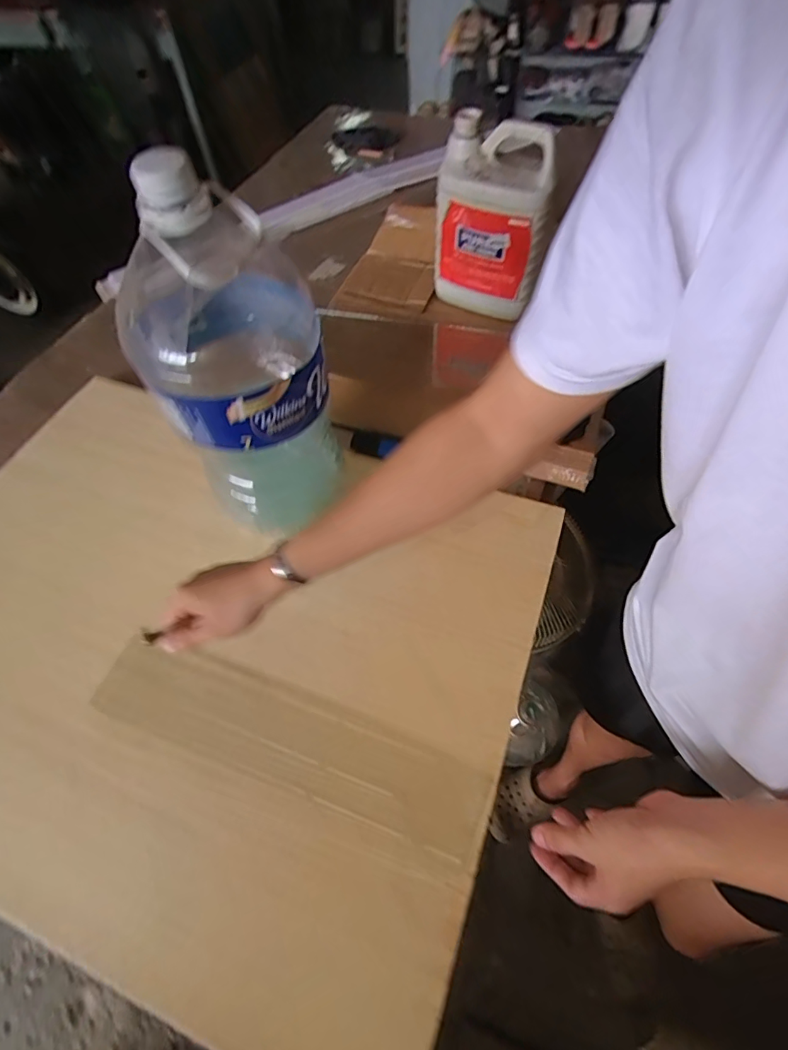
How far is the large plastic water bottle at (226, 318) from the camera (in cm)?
47.8
